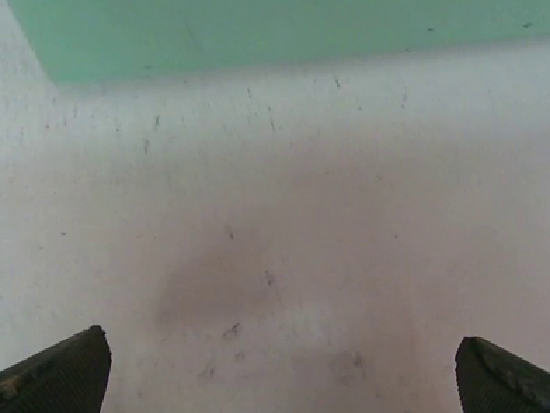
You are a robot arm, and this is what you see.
Side offset from my fingertips to the green organizer at 108,9? No need to be exact. Use a full sentence. -> The horizontal offset in the image from the tool tip to the green organizer at 108,9 is 56 mm left.
What is the depth gap between the gripper fingertips and the green organizer at 108,9, along the approach direction only? No need to be exact. Use a full sentence. -> For the fingertips to be even with the green organizer at 108,9, the arm must advance 94 mm.
